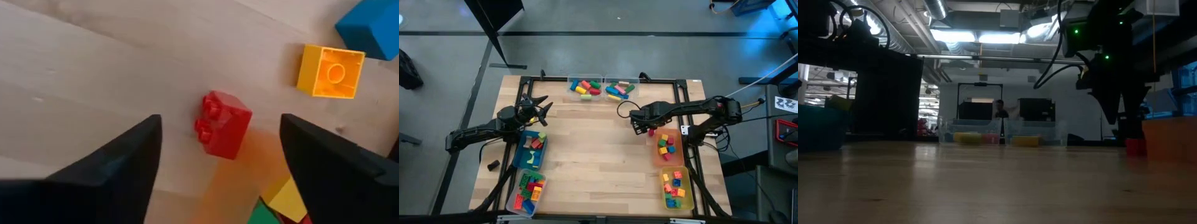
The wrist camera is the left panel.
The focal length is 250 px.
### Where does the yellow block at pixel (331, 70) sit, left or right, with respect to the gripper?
Confirmed: right.

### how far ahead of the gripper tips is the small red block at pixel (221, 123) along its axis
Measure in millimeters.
36 millimeters forward.

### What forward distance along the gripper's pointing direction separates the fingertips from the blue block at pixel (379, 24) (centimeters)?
6.0 centimeters.

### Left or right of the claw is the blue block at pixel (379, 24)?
The blue block at pixel (379, 24)? right.

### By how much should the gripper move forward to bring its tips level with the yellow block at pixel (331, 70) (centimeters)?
I'd say 6.3 centimeters.

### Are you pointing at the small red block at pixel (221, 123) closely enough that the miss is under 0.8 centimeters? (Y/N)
N

